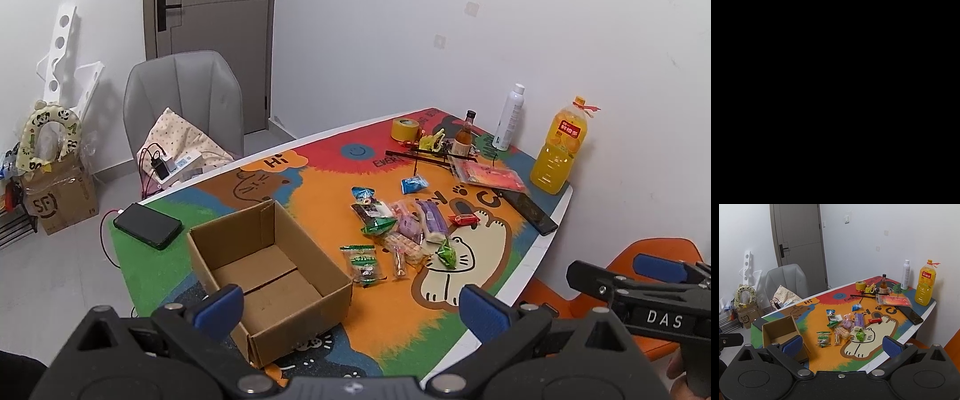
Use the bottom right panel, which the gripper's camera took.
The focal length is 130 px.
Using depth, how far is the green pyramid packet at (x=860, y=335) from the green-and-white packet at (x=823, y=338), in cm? 16.1 centimetres
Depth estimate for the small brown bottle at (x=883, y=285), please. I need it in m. Estimated at 0.827 metres.
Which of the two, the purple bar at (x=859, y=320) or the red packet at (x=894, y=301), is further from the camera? It's the red packet.
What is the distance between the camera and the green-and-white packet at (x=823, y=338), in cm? Maybe 52.7 centimetres.
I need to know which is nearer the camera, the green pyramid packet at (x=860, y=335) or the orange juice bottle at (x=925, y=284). That would be the green pyramid packet.
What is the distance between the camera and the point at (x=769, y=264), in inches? Estimated at 73.2 inches.
